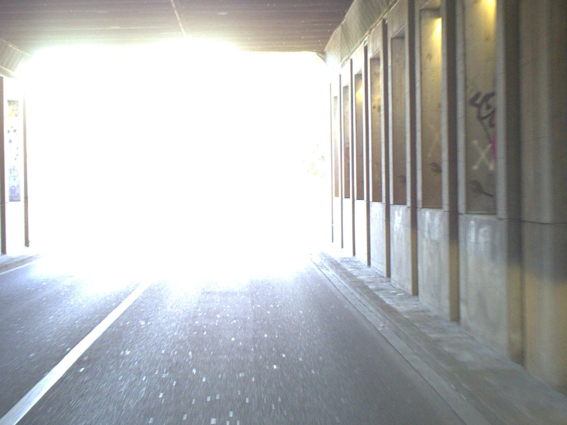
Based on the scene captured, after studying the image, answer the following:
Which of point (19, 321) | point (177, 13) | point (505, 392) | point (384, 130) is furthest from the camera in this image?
point (177, 13)

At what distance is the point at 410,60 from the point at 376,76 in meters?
4.28

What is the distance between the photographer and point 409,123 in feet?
63.0

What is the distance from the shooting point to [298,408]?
939 centimetres

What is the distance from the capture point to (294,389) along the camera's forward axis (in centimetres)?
1019

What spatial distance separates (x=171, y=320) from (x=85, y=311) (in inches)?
65.6

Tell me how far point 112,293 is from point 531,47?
9.87 m

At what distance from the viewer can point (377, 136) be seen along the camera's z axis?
2340cm

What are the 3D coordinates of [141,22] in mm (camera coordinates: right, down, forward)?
(-2576, -3443, 24893)

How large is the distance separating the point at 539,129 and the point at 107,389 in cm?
371

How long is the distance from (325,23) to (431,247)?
10390mm

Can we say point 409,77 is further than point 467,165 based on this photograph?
Yes

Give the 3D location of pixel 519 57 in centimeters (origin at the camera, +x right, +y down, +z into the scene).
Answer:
(187, -122, 1089)

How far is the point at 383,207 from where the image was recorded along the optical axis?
2230cm

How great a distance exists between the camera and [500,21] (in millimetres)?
12967

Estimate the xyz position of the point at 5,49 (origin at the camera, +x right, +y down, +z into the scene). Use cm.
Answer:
(-568, -331, 2793)

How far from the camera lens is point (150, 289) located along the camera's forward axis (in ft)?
65.7

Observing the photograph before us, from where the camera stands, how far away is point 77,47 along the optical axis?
30.1m

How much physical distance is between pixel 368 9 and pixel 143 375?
13662 mm

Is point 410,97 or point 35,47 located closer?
point 410,97

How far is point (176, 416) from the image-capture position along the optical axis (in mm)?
9010

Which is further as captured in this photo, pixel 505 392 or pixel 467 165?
pixel 467 165

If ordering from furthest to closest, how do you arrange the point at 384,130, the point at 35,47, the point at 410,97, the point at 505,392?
the point at 35,47
the point at 384,130
the point at 410,97
the point at 505,392
